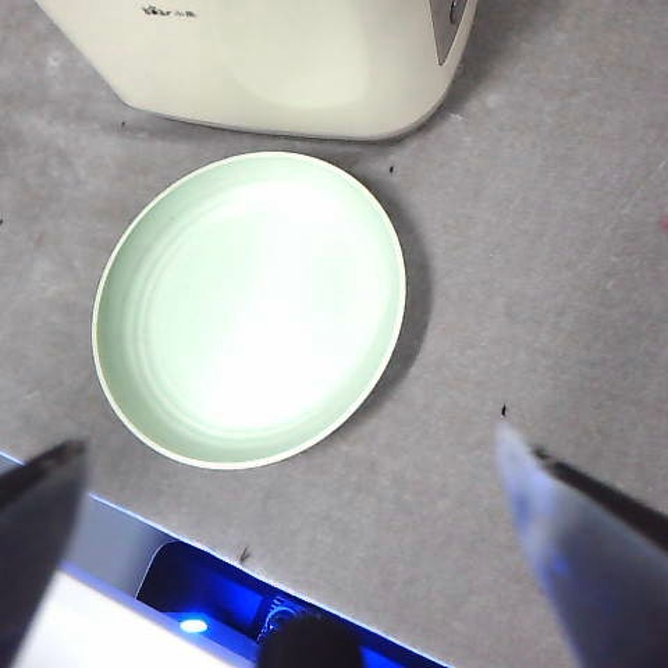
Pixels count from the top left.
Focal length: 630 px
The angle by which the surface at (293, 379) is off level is 1 degree.
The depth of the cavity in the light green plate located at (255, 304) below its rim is 2 cm.
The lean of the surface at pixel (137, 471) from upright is 90 degrees.
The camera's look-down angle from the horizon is 68 degrees.
